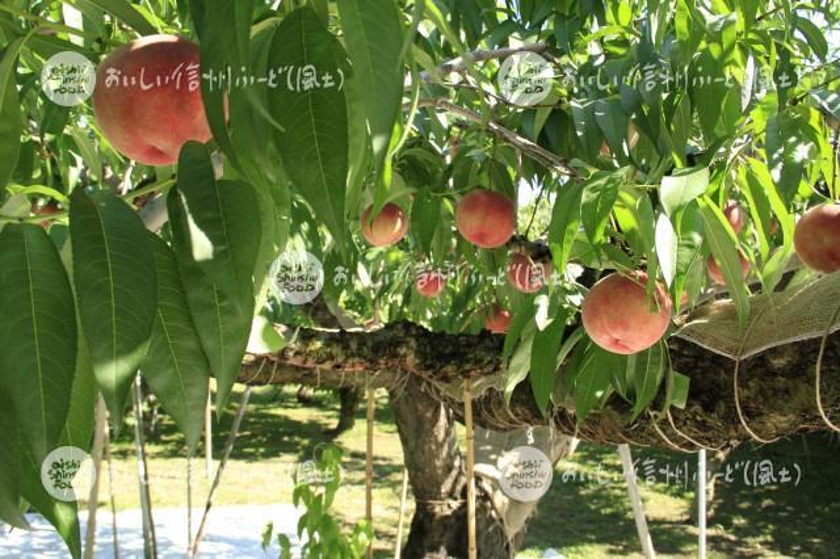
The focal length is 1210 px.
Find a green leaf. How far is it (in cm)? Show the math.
Location: (314, 116)
Opposite edges: (301, 8), (340, 244)
Size in the image = √((340 − 301)² + (244 − 8)²) = 239 px
Real size ≈ 13.9 cm
Depth = focal length × real size / size in the image = 1210 × 13.9 / 239 = 70.4 cm
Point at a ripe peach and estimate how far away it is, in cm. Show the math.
Location: (151, 99)
Opposite edges: (150, 164), (151, 36)
Size in the image = √((151 − 150)² + (164 − 36)²) = 128 px
Real size ≈ 8.1 cm
Depth = focal length × real size / size in the image = 1210 × 8.1 / 128 = 76.6 cm
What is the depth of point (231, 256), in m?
0.698
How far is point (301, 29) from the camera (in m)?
0.712
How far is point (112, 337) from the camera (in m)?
0.684
